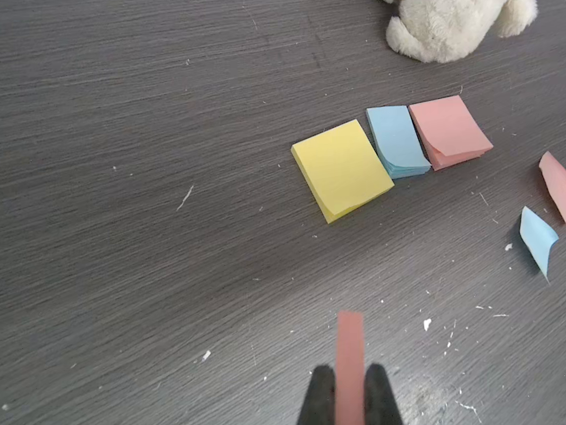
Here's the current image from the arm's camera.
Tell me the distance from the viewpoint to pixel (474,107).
The picture puts pixel (474,107) at a depth of 38.4 cm.
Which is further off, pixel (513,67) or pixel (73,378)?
Between pixel (513,67) and pixel (73,378), the object deeper in the scene is pixel (513,67).
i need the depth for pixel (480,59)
The camera depth at pixel (480,59) is 41.0 cm.
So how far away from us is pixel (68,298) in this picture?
Relative to the camera, pixel (68,298) sits at a depth of 26.3 cm.
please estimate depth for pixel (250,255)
As far as I can tell, pixel (250,255) is 29.0 cm from the camera.
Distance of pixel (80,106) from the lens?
Pixel (80,106) appears at a camera distance of 30.0 cm.
